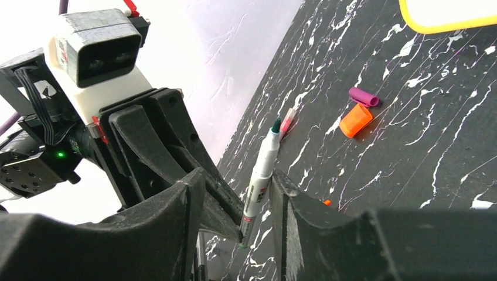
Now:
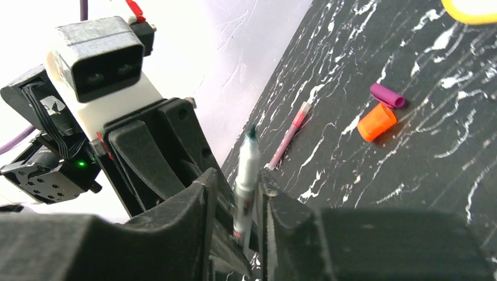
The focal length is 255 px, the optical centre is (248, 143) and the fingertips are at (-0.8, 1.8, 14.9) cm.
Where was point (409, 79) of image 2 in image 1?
[381, 82]
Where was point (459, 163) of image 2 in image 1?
[425, 147]
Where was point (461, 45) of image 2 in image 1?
[421, 52]
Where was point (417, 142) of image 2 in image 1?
[391, 134]
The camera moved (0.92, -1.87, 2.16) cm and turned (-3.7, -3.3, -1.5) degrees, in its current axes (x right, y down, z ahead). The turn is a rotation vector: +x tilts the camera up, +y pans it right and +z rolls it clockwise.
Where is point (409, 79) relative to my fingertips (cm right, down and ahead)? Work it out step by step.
In image 1: (381, 82)
Lens distortion: small
Without the rotation = (381, 82) rotated by (3.7, 3.3, 1.5) degrees = (405, 66)
Disparity in y = 66 - 79 = -13 px
Pixels from centre = 66 - 143 = -77 px
Depth = (focal length * move down - pixels from centre * move ahead) / disparity = (255 * (-1.87) - (-77) * 2.16) / (-13) = (-476.85 - (-166.32)) / (-13) = -310.53 / (-13) = 23.9 cm
Right of the camera = (x - centre x) * depth / focal length = (409 - 248) * 23.9 / 255 = 15.1 cm
Down from the camera = (y - centre y) * depth / focal length = (79 - 143) * 23.9 / 255 = -6.0 cm
Offset = (right, down, depth) - fingertips = (15.1, -6.0, 23.9) - (-0.8, 1.8, 14.9) = (15.9, -7.8, 9.0) cm
If I closed now, would that point be between the fingertips? no
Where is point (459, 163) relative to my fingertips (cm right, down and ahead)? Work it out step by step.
In image 1: (425, 147)
Lens distortion: small
Without the rotation = (425, 147) rotated by (3.7, 3.3, 1.5) degrees = (448, 135)
Disparity in y = 135 - 163 = -28 px
Pixels from centre = 135 - 143 = -8 px
Depth = (focal length * move down - pixels from centre * move ahead) / disparity = (255 * (-1.87) - (-8) * 2.16) / (-28) = (-476.85 - (-17.28)) / (-28) = -459.57 / (-28) = 16.4 cm
Right of the camera ~ 13.8 cm
Down from the camera ~ 1.3 cm
Offset = (right, down, depth) - fingertips = (13.8, 1.3, 16.4) - (-0.8, 1.8, 14.9) = (14.6, -0.5, 1.5) cm
If I closed now, would that point be between the fingertips? no
